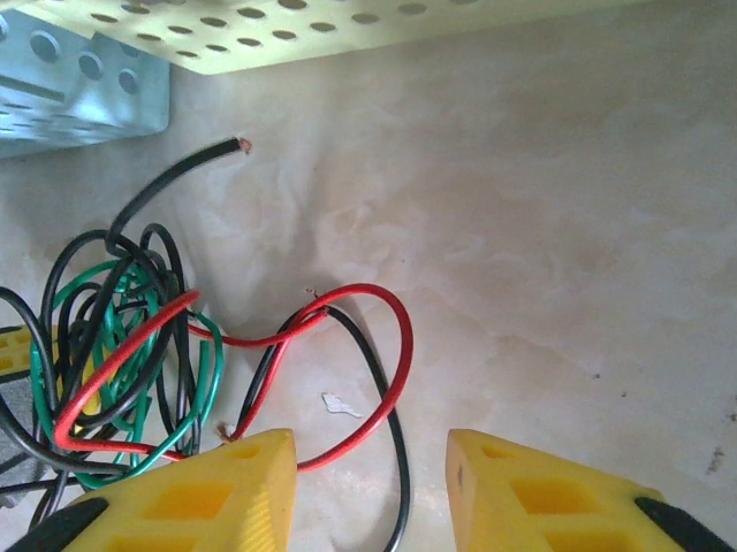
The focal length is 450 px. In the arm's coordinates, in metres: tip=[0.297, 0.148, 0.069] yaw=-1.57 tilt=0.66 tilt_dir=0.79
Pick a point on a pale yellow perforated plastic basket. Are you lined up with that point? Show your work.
Pale yellow perforated plastic basket: at (209, 37)
Where the gripper would land if lowered straight down: (458, 390)
Error right in the image ≈ -0.072 m
Error up in the image ≈ 0.115 m
Image right, in the arm's axes = (cos(yaw), sin(yaw)) = (cos(-1.57), sin(-1.57)) = (0.001, -1.000)
Image up, in the arm's axes = (-sin(yaw), cos(yaw)) = (1.000, 0.001)
Move = error right × image right + error up × image up = -0.072 × (0.001, -1.000) + 0.115 × (1.000, 0.001) = (0.115, 0.072) m
New position = tip + move = (0.297, 0.148) + (0.115, 0.072) = (0.412, 0.220) m
Length of the move = √(0.115² + 0.072²) = 0.136 m
Lined up (within 0.02 m)? 0.136 ≥ 0.02, so no
